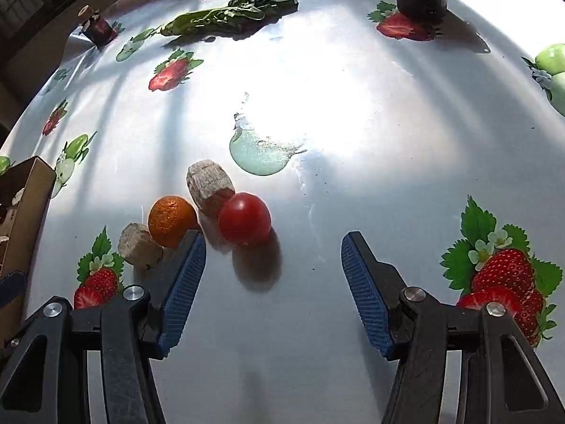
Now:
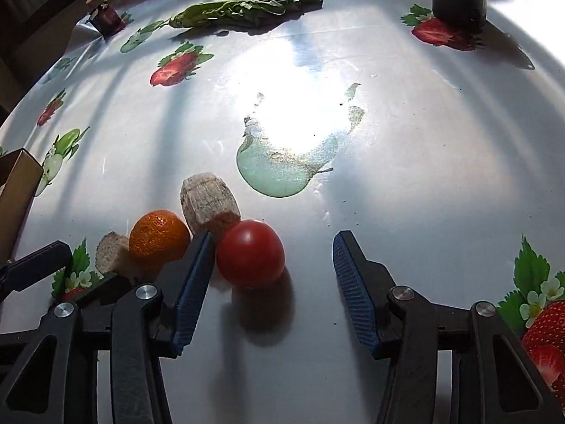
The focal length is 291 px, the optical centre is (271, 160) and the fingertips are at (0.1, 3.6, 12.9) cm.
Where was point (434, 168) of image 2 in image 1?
[390, 144]
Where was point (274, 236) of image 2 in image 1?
[262, 204]
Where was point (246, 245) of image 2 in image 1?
[240, 211]
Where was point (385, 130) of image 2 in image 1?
[350, 116]
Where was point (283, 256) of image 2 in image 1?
[269, 219]
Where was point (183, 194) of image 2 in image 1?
[189, 177]
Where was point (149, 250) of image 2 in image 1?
[166, 226]
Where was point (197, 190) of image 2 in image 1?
[200, 174]
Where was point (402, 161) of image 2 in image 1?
[363, 140]
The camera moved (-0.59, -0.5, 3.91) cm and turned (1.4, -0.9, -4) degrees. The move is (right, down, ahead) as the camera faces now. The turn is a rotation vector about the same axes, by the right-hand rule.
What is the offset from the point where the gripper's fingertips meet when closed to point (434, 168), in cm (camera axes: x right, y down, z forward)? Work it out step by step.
Match in image 1: (390, 144)
Lens distortion: too large to triangulate
Estimated depth: about 13.7 cm
Right of the camera: about 8.6 cm
Down from the camera: about 0.5 cm
Offset = (right, down, depth) - fingertips = (8.6, 0.5, 13.7) - (0.1, 3.6, 12.9) = (8.5, -3.1, 0.8) cm
Between the fingers? no
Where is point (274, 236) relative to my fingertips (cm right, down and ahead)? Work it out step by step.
Match in image 1: (262, 204)
Lens distortion: too large to triangulate
Estimated depth: about 12.2 cm
Right of the camera = (x - centre x) * depth / focal length = (274 - 271) * 12.2 / 291 = 0.1 cm
Down from the camera = (y - centre y) * depth / focal length = (236 - 160) * 12.2 / 291 = 3.2 cm
Offset = (right, down, depth) - fingertips = (0.1, 3.2, 12.2) - (0.1, 3.6, 12.9) = (0.0, -0.4, -0.7) cm
Between the fingers? yes
